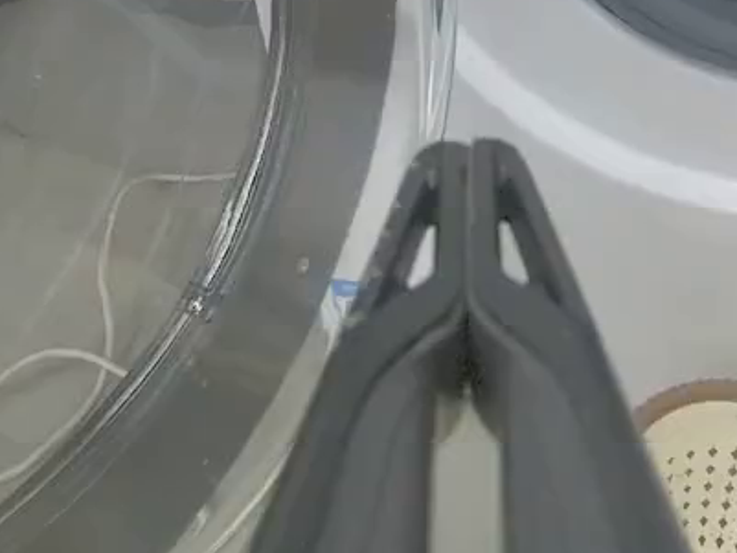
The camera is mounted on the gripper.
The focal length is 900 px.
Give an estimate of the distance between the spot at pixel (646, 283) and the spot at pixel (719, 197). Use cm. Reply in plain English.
About 8.1 centimetres, straight-line.
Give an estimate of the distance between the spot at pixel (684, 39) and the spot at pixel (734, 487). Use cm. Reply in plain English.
About 28.3 centimetres, straight-line.
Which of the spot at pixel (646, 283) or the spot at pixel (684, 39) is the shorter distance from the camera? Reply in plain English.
The spot at pixel (684, 39) is nearer.
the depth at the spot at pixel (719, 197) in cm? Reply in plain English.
About 49.3 centimetres from the camera.
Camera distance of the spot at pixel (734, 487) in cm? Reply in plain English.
Close to 55.7 centimetres.
